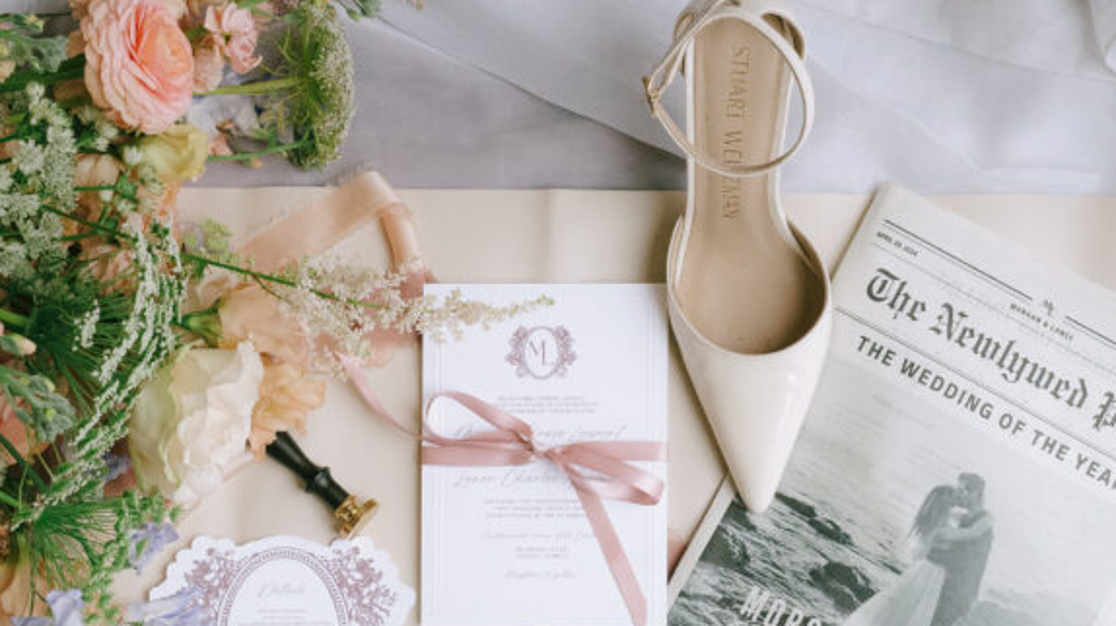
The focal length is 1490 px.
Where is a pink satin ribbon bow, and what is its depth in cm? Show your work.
Location: (574, 463)
Edges: (430, 399), (654, 502)
Span in pixels = √((654 - 430)² + (502 - 399)²) = 247 px
Real span ≈ 12.5 cm
Distance = focal length · real span / span in pixels = 1490 · 12.5 / 247 = 75.4 cm
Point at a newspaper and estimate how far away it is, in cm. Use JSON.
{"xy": [938, 545], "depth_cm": 74.9}
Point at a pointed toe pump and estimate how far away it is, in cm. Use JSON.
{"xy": [743, 230], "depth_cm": 75.3}
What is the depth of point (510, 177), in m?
0.767
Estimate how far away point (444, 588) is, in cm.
75.8
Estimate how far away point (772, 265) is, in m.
0.756
